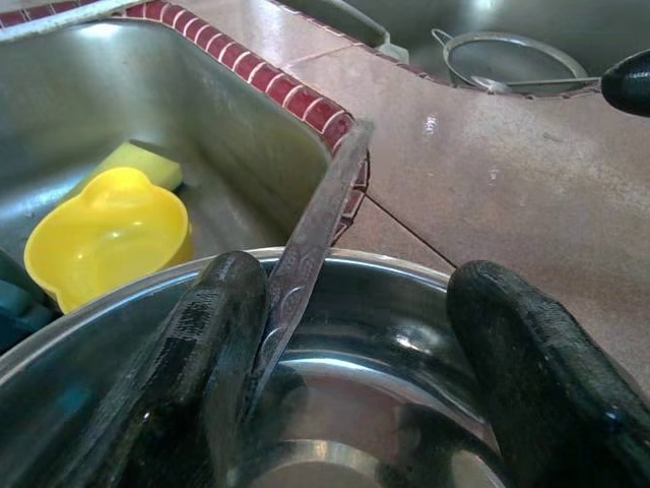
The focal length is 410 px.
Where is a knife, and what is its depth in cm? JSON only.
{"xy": [320, 219], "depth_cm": 12.2}
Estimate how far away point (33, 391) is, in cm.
9.5
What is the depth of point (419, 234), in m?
0.162
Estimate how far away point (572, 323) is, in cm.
7.0
